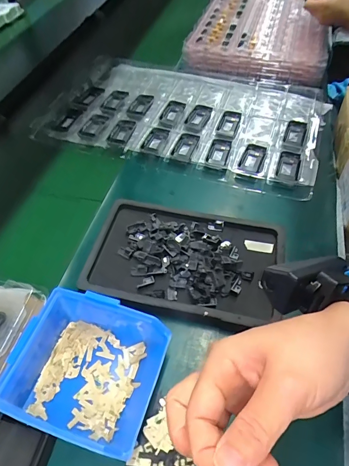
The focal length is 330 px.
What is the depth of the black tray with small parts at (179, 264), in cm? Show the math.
Endpoints: (80, 272), (280, 316)
Physical span ≈ 26.4 cm
Span in pixels = √((280 - 80)² + (316 - 272)²) = 205 px
Depth = focal length · physical span / span in pixels = 330 · 26.4 / 205 = 42.5 cm
